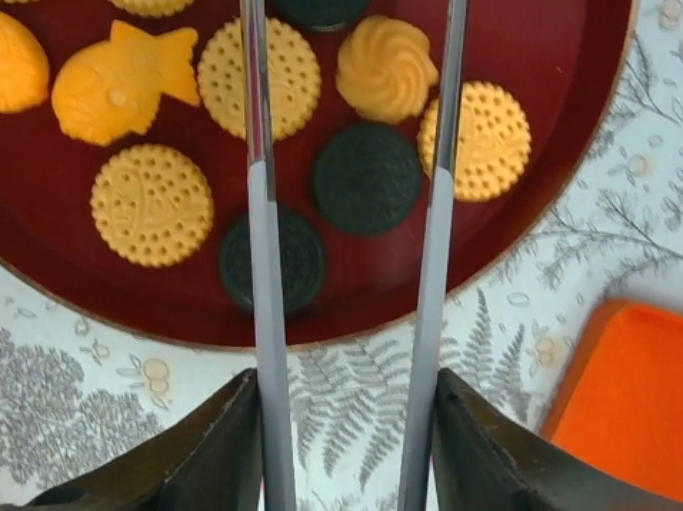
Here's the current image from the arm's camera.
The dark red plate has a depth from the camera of 26.6 cm.
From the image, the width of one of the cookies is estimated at 4.8 cm.
